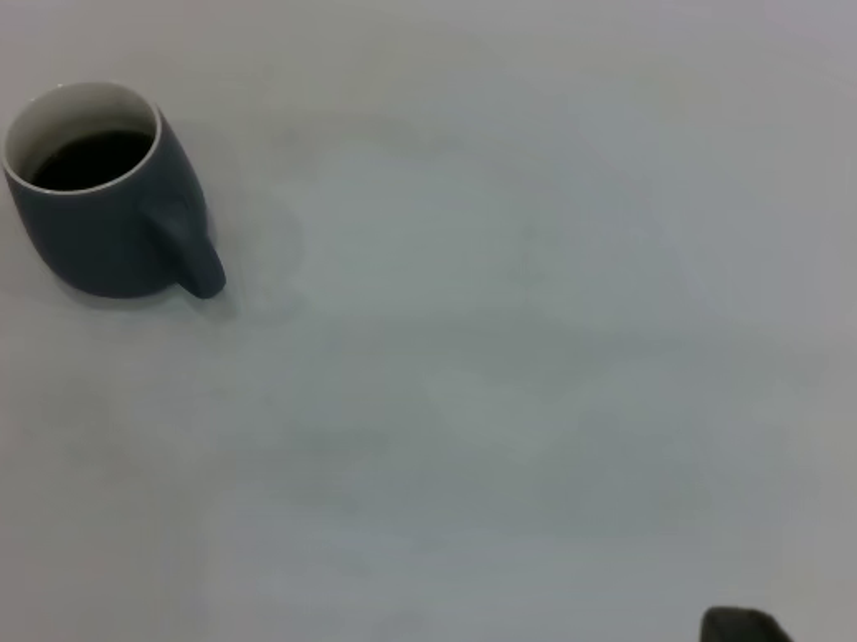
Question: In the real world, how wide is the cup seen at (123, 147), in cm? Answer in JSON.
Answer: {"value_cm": 9.2}

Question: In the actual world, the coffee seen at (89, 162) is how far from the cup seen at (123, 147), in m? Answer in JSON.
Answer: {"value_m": 0.021}

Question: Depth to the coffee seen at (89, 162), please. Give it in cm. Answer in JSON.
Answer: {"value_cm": 54.5}

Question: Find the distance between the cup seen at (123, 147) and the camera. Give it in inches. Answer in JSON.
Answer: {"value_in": 21.3}

